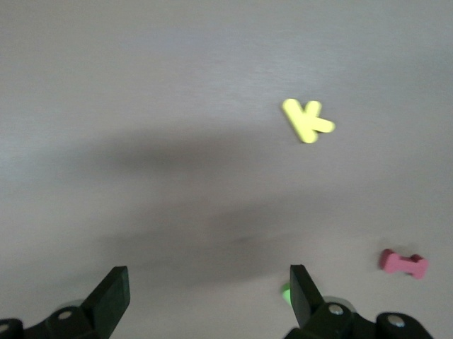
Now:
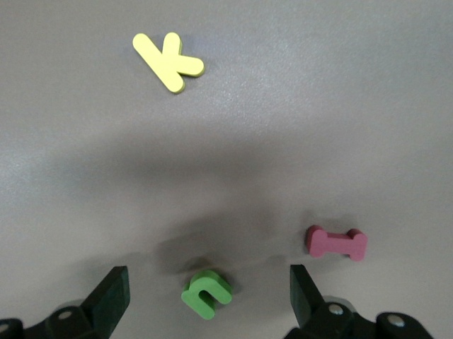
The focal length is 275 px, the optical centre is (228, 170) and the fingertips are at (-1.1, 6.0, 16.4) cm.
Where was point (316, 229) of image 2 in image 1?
[389, 251]
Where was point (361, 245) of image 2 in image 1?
[422, 267]
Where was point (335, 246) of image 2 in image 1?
[402, 266]
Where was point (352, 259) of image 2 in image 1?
[414, 277]
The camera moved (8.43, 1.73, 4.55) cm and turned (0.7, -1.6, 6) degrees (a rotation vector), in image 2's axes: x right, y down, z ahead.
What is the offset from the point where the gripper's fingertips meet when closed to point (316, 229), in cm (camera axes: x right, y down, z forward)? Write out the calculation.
Match in image 1: (389, 251)
Lens distortion: small
Corrected for the turn = (389, 251) rotated by (-0.7, 1.6, -6) degrees = (408, 238)
Parallax in x = 408 - 316 = 92 px
Pixels from centre = 408 - 228 = 180 px
Depth = (focal length * move right - pixels from centre * move ahead) / parallax = (275 * 8.43 - 180 * 4.55) / 92 = (2318.25 - 819) / 92 = 1499.25 / 92 = 16.3 cm
Right of the camera = (x - centre x) * depth / focal length = (316 - 228) * 16.3 / 275 = 5.2 cm
Down from the camera = (y - centre y) * depth / focal length = (229 - 170) * 16.3 / 275 = 3.5 cm
Offset = (right, down, depth) - fingertips = (5.2, 3.5, 16.3) - (-1.1, 6.0, 16.4) = (6.3, -2.5, -0.1) cm
Between the fingers? no
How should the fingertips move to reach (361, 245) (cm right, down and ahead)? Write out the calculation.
Match in image 1: (422, 267)
Lens distortion: small
Corrected for the turn = (422, 267) rotated by (-0.7, 1.6, -6) degrees = (444, 251)
Parallax in x = 444 - 361 = 83 px
Pixels from centre = 444 - 228 = 216 px
Depth = (focal length * move right - pixels from centre * move ahead) / parallax = (275 * 8.43 - 216 * 4.55) / 83 = (2318.25 - 982.8) / 83 = 1335.45 / 83 = 16.1 cm
Right of the camera = (x - centre x) * depth / focal length = (361 - 228) * 16.1 / 275 = 7.8 cm
Down from the camera = (y - centre y) * depth / focal length = (245 - 170) * 16.1 / 275 = 4.4 cm
Offset = (right, down, depth) - fingertips = (7.8, 4.4, 16.1) - (-1.1, 6.0, 16.4) = (8.9, -1.6, -0.3) cm
Between the fingers? no
